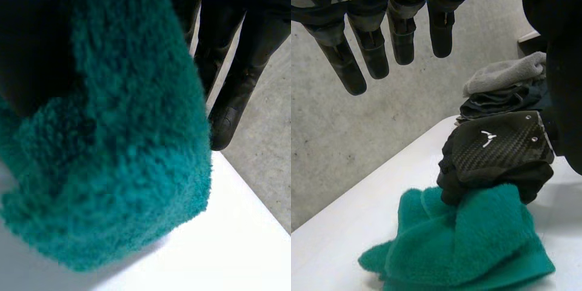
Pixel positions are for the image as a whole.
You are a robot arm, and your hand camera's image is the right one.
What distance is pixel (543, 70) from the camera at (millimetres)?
560

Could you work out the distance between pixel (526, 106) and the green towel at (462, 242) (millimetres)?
422

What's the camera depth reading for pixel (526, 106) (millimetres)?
551

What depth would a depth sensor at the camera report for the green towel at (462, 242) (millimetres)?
220

